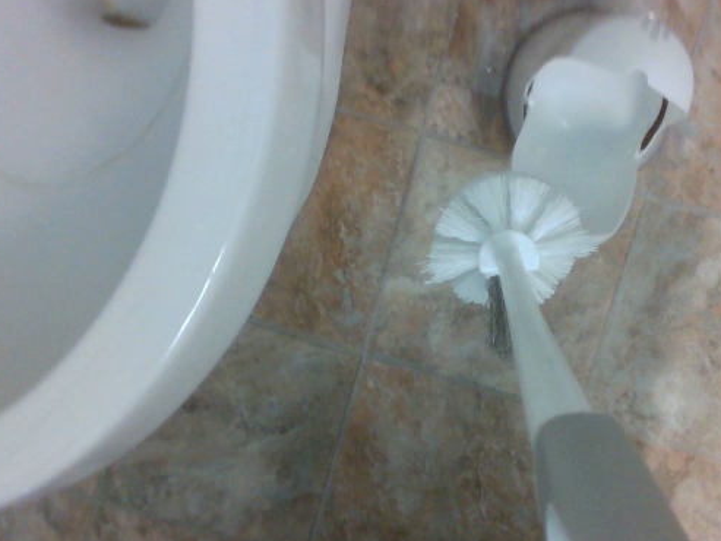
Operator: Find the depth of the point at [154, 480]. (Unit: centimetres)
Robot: 62.0
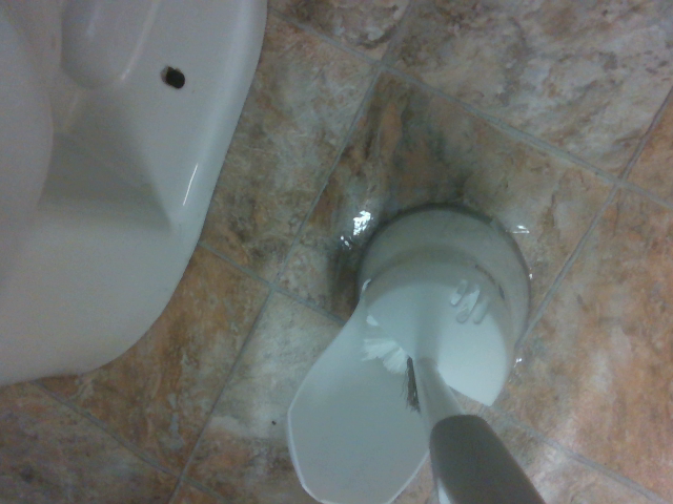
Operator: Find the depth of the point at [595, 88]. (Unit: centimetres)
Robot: 46.1
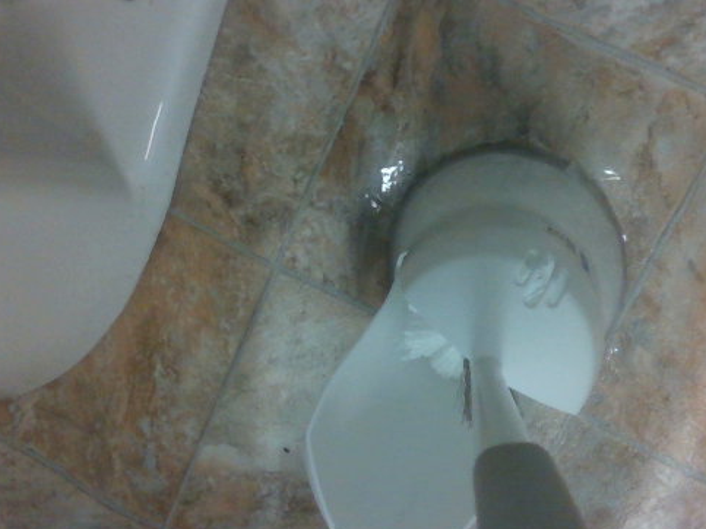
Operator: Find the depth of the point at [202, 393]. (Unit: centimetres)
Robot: 58.1
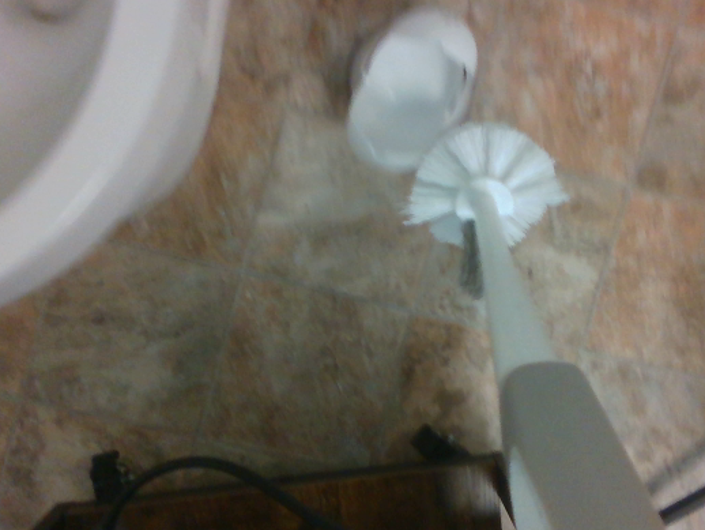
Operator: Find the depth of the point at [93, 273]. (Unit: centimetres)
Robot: 79.7
